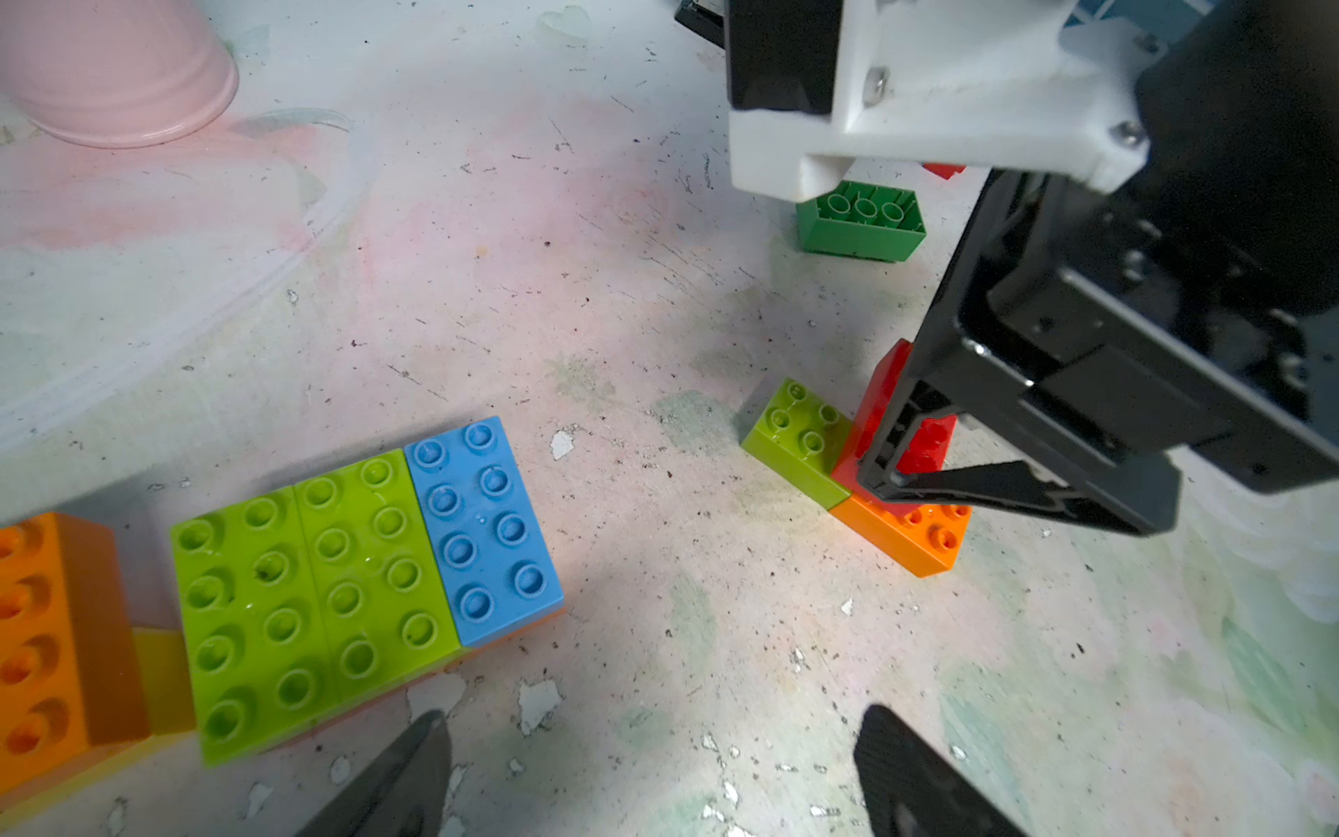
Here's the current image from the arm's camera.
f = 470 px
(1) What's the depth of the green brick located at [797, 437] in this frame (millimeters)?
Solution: Approx. 196 mm
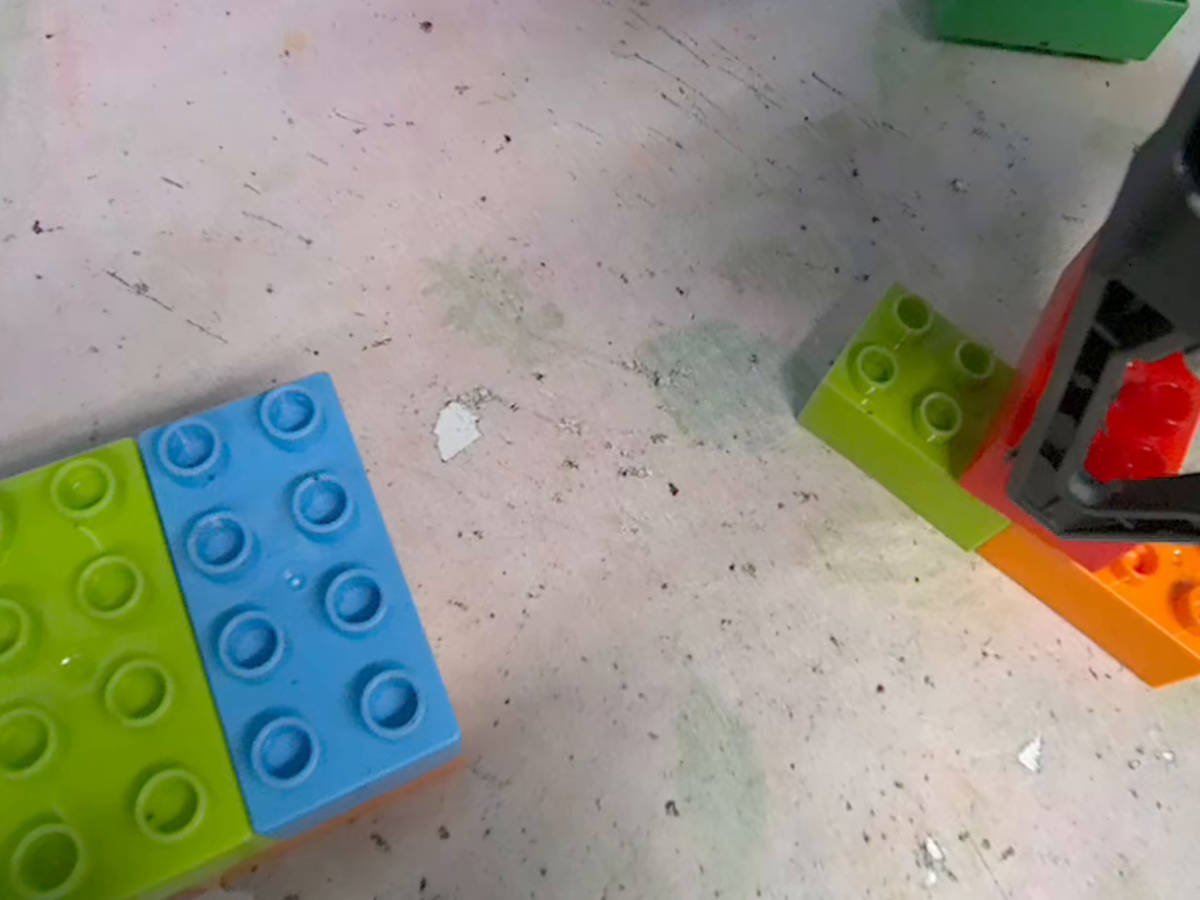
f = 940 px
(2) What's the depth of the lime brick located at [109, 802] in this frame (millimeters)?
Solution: Approx. 133 mm
